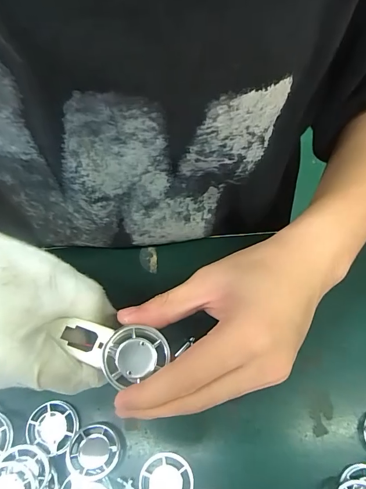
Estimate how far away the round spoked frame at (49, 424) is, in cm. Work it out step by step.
Edges: (68, 403), (40, 449)
True size ~ 4.1 cm
Size in the image = sqrt((68 - 40)**2 + (449 - 403)**2) = 54 px
Focal length ~ 340 px
Distance from the camera = focal length * true size / size in the image = 340 * 4.1 / 54 = 25.8 cm
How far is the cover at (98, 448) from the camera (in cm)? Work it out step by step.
Edges: (67, 450), (123, 450)
True size ~ 4.2 cm
Size in the image = 123 - 67 = 56 px
Distance from the camera = focal length * true size / size in the image = 340 * 4.2 / 56 = 25.5 cm
